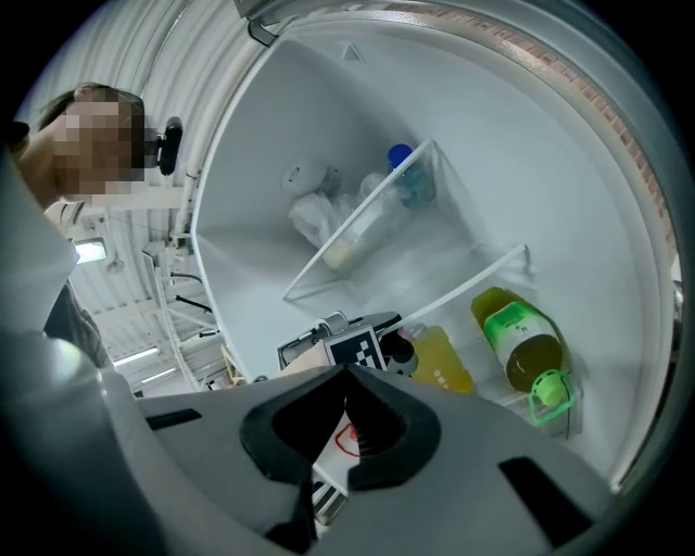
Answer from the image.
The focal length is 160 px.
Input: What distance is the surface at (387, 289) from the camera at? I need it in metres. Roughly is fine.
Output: 0.52 metres
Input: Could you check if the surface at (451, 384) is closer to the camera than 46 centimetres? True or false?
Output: true
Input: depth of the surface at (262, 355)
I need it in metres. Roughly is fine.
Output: 0.26 metres
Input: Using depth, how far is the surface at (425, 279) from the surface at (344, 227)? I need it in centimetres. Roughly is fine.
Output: 32 centimetres
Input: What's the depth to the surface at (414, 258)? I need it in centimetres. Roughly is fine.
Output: 46 centimetres
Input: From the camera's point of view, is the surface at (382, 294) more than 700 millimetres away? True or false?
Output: false
